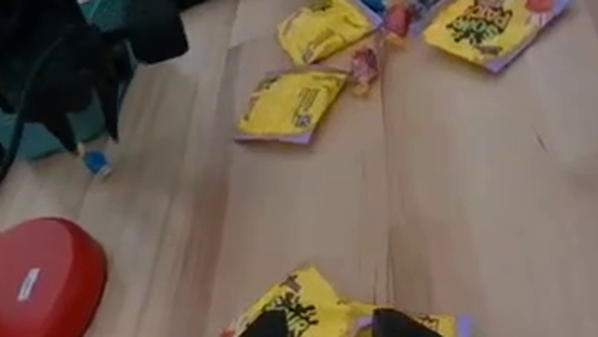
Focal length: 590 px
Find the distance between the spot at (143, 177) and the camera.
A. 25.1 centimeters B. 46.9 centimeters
B.
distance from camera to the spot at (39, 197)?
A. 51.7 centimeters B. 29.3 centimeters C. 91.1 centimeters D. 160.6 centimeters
A.
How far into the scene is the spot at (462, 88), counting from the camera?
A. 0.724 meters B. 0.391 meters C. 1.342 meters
B.
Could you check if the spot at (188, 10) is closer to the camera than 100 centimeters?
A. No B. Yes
B.
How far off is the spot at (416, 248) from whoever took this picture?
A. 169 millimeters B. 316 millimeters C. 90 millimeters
B.
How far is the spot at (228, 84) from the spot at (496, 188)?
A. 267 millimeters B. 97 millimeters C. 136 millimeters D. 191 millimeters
A.
